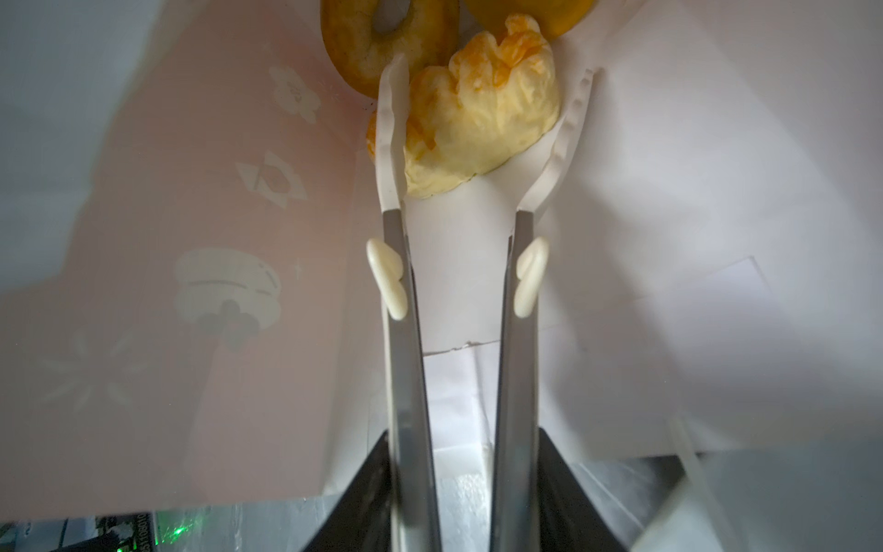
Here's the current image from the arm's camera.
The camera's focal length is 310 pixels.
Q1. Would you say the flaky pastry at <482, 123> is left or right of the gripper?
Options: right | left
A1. right

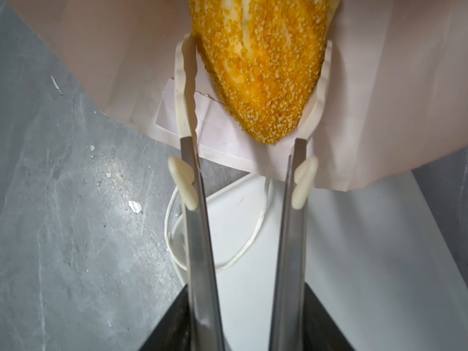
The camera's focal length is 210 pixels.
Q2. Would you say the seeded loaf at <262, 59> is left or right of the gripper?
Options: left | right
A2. right

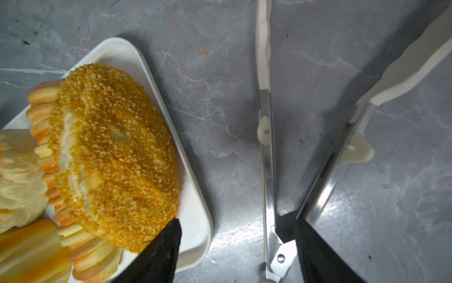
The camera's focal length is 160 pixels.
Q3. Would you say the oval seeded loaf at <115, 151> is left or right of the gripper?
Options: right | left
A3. left

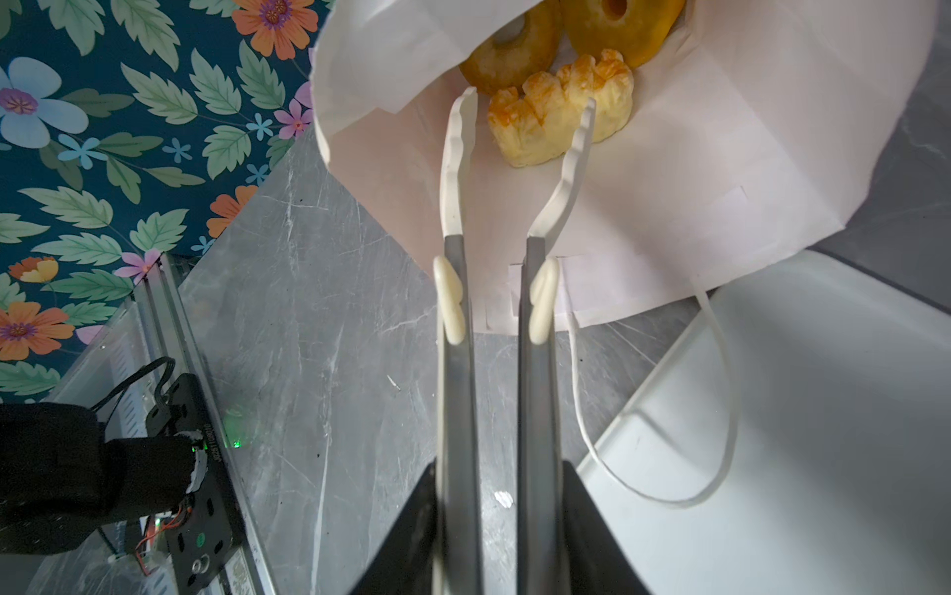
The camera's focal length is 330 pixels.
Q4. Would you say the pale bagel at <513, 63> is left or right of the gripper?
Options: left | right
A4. right

